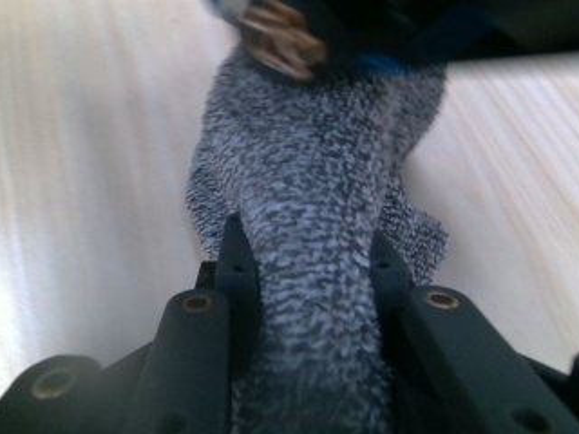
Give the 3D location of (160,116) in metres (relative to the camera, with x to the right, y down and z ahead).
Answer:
(-0.057, -0.044, 0.169)

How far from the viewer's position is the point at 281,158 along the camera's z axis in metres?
0.084

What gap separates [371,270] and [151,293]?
9.4 centimetres

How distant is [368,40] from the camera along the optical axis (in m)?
0.067

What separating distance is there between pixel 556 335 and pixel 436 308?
96 millimetres

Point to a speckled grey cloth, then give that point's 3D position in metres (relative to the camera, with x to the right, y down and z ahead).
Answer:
(321, 181), at (0.006, -0.007, 0.081)

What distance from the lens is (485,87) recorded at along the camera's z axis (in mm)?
177

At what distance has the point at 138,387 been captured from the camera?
51 millimetres

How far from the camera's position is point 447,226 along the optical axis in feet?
0.501

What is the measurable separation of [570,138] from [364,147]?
0.423 feet

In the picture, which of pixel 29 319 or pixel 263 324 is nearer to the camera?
pixel 263 324

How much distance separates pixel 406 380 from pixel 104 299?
0.114 m

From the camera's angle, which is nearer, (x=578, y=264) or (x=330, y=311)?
(x=330, y=311)

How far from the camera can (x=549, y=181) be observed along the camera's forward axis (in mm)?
161

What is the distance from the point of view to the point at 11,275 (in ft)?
0.466

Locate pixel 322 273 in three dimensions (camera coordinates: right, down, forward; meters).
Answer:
(0.006, 0.011, 0.073)

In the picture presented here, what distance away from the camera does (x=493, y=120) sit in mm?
171

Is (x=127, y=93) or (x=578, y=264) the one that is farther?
(x=127, y=93)
